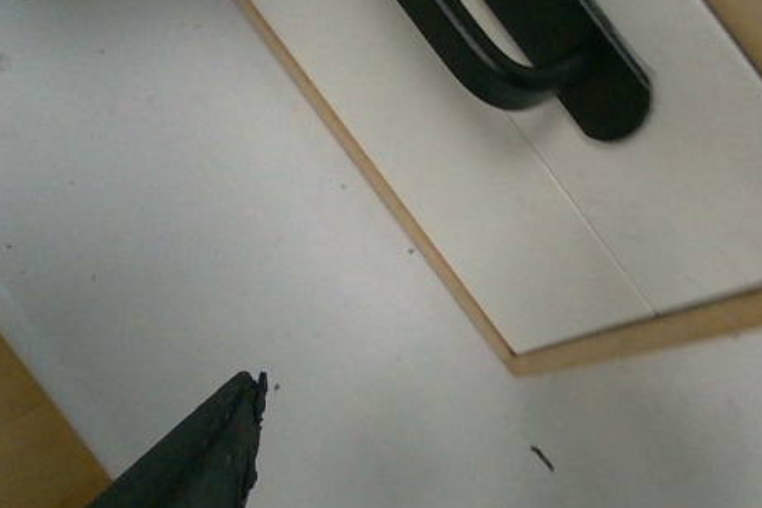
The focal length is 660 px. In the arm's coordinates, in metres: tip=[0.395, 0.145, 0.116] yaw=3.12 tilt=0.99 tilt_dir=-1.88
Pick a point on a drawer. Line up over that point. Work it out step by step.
Drawer: pixel (566, 236)
Going straight down, the gripper lands at: (264, 458)
Gap right in the image ≈ 0.074 m
Gap up in the image ≈ 0.069 m
Image right, in the arm's axes = (cos(yaw), sin(yaw)) = (cos(3.12), sin(3.12)) = (-1.000, 0.022)
Image up, in the arm's axes = (-sin(yaw), cos(yaw)) = (-0.022, -1.000)
Move = gap right · image right + gap up · image up = 0.074 · (-1.000, 0.022) + 0.069 · (-0.022, -1.000) = (-0.076, -0.067) m
Target = tip + move = (0.395, 0.145) + (-0.076, -0.067) = (0.319, 0.078) m
Length of the move = √((-0.076)² + (-0.067)²) = 0.101 m
Lined up to begin with (within 0.02 m)? 0.101 ≥ 0.02, so no
